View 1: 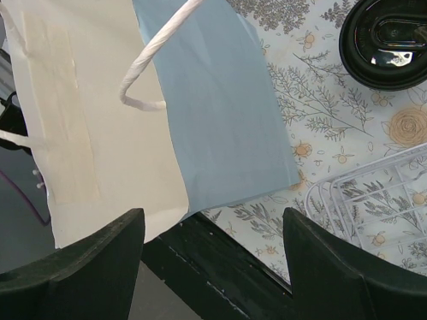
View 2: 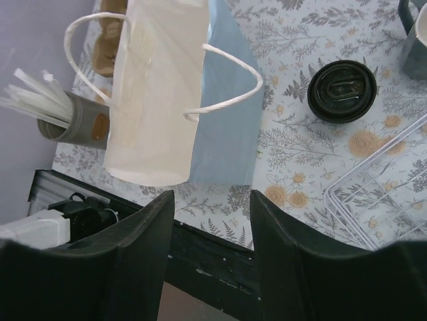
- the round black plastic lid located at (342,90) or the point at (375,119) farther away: point at (375,119)
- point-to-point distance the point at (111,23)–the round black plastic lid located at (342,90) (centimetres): 54.7
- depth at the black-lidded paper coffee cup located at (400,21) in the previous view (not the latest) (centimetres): 27.2
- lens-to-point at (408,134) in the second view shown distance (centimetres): 41.0
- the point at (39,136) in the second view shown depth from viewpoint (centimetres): 72.9
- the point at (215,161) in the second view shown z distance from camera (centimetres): 31.2
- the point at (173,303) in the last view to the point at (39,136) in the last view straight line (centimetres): 57.7
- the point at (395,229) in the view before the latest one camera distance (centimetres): 36.6
